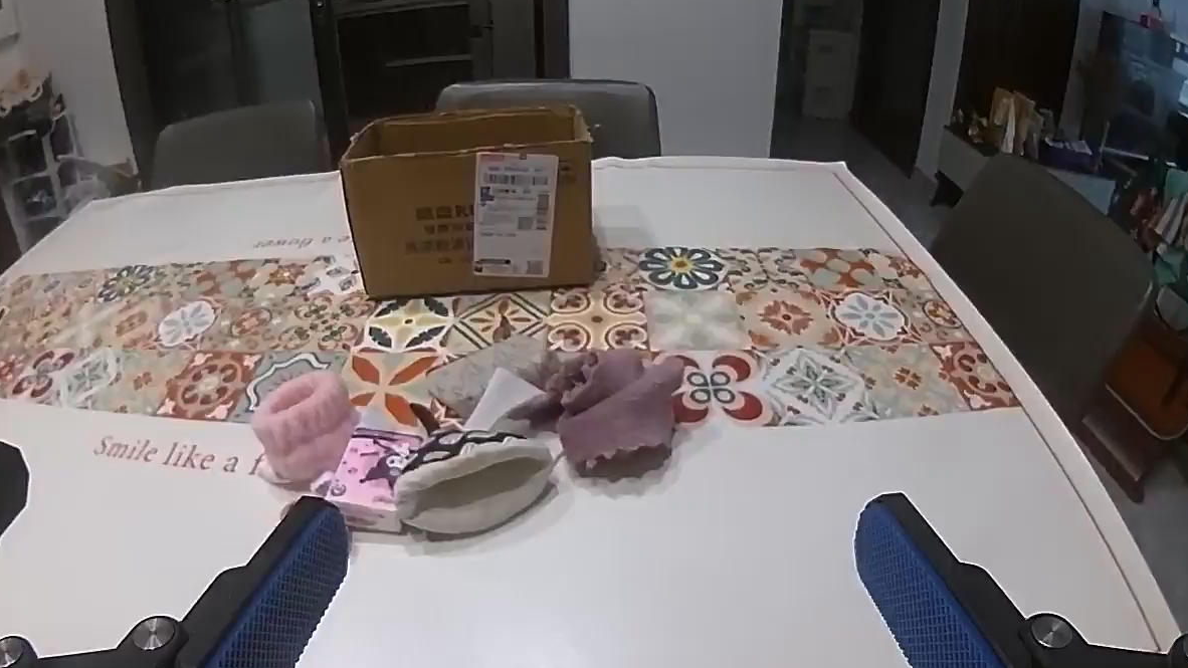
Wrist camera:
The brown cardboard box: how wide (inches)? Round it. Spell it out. nine inches
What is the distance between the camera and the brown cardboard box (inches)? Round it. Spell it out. twenty-one inches
